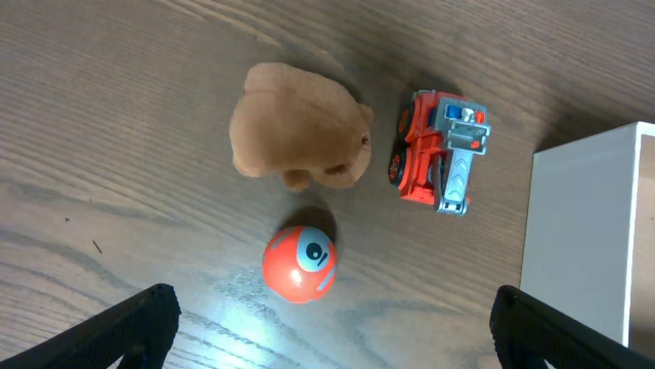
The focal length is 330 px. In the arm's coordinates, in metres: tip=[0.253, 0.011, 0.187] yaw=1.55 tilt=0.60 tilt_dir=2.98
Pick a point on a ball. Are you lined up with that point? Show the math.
Ball: at (299, 262)
Going straight down, the gripper lands at: (308, 259)
Error right in the image ~ -0.006 m
Error up in the image ~ -0.002 m
Image right, in the arm's axes = (cos(yaw), sin(yaw)) = (cos(1.55), sin(1.55)) = (0.021, 1.000)
Image up, in the arm's axes = (-sin(yaw), cos(yaw)) = (-1.000, 0.021)
Move = error right * image right + error up * image up = -0.006 * (0.021, 1.000) + (-0.002) * (-1.000, 0.021) = (0.002, -0.006) m
Target = tip + move = (0.253, 0.011) + (0.002, -0.006) = (0.255, 0.005) m
Distance to move = sqrt(0.002**2 + (-0.006)**2) = 0.006 m
Lined up (within 0.02 m)? 0.006 < 0.02, so yes
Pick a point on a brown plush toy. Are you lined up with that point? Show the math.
Brown plush toy: at (301, 122)
Going straight down, the gripper lands at: (308, 259)
Error right in the image ~ -0.008 m
Error up in the image ~ 0.090 m
Image right, in the arm's axes = (cos(yaw), sin(yaw)) = (cos(1.55), sin(1.55)) = (0.021, 1.000)
Image up, in the arm's axes = (-sin(yaw), cos(yaw)) = (-1.000, 0.021)
Move = error right * image right + error up * image up = -0.008 * (0.021, 1.000) + 0.090 * (-1.000, 0.021) = (-0.090, -0.006) m
Target = tip + move = (0.253, 0.011) + (-0.090, -0.006) = (0.163, 0.005) m
Distance to move = sqrt((-0.090)**2 + (-0.006)**2) = 0.090 m
Lined up (within 0.02 m)? 0.090 >= 0.02, so no
